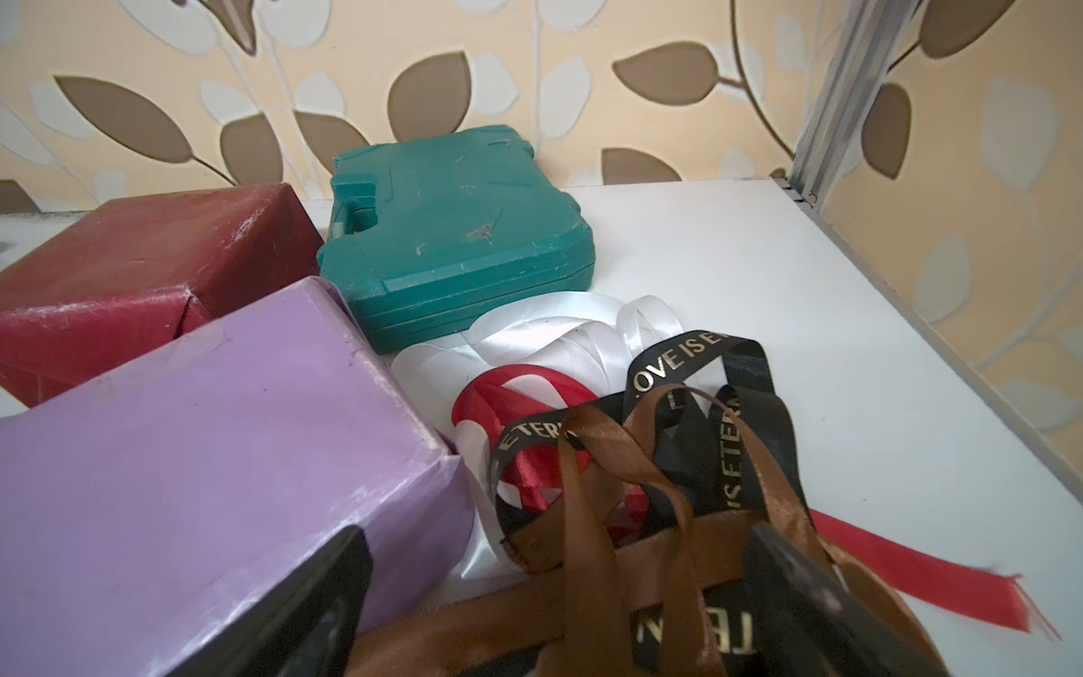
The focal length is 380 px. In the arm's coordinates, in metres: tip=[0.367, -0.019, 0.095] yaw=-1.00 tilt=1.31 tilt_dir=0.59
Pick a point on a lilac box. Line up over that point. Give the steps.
Lilac box: at (189, 471)
Where the gripper would land: (559, 607)
Offset right in the picture ≈ -0.118 m
Offset up in the picture ≈ 0.025 m
Picture right, in the arm's axes = (cos(yaw), sin(yaw)) = (cos(-1.00), sin(-1.00)) = (0.540, -0.841)
Picture up, in the arm's axes = (-sin(yaw), cos(yaw)) = (0.841, 0.540)
Move = offset right × picture right + offset up × picture up = -0.118 × (0.540, -0.841) + 0.025 × (0.841, 0.540) = (-0.043, 0.113) m
Target = tip + move = (0.367, -0.019) + (-0.043, 0.113) = (0.324, 0.094) m
Length of the move = √((-0.043)² + 0.113²) = 0.121 m
Lined up to begin with (within 0.02 m)? 0.121 ≥ 0.02, so no
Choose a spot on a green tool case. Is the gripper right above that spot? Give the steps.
Green tool case: at (457, 233)
Where the gripper would land: (559, 607)
Offset right in the picture ≈ -0.071 m
Offset up in the picture ≈ 0.206 m
Picture right, in the arm's axes = (cos(yaw), sin(yaw)) = (cos(-1.00), sin(-1.00)) = (0.540, -0.841)
Picture up, in the arm's axes = (-sin(yaw), cos(yaw)) = (0.841, 0.540)
Move = offset right × picture right + offset up × picture up = -0.071 × (0.540, -0.841) + 0.206 × (0.841, 0.540) = (0.135, 0.171) m
Target = tip + move = (0.367, -0.019) + (0.135, 0.171) = (0.502, 0.152) m
Length of the move = √(0.135² + 0.171²) = 0.218 m
Lined up (within 0.02 m)? 0.218 ≥ 0.02, so no
